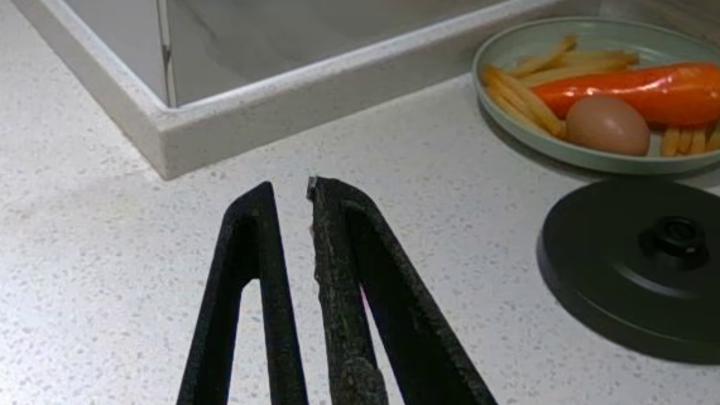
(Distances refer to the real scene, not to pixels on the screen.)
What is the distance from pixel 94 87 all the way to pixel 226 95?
124 millimetres

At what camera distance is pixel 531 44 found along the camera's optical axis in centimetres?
66.4

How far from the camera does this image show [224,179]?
0.54 m

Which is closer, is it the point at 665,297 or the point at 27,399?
the point at 27,399

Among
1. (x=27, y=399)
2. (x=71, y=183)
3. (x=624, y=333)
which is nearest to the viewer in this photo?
(x=27, y=399)

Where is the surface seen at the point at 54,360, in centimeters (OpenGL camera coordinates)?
(-16.2, -8.3, -41.0)

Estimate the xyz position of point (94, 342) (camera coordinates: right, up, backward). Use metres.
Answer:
(-0.144, -0.075, -0.421)

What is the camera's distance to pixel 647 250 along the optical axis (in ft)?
1.60

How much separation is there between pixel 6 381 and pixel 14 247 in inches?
4.15

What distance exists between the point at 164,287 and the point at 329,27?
223 millimetres

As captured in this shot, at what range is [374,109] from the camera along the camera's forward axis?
613 millimetres

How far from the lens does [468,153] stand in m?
0.58

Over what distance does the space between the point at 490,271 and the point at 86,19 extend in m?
0.36

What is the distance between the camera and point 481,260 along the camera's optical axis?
49.0 centimetres

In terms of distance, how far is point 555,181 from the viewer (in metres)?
0.56

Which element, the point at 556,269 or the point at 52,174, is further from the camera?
the point at 52,174

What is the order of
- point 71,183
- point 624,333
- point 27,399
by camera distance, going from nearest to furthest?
point 27,399, point 624,333, point 71,183

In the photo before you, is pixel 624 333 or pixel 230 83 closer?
pixel 624 333

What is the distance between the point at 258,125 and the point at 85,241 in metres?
0.15

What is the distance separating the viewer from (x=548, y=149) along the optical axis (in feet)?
1.83

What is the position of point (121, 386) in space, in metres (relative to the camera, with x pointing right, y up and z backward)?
(-0.122, -0.094, -0.400)

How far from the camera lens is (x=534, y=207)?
53.3 centimetres

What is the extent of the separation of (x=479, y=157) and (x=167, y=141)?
8.27 inches
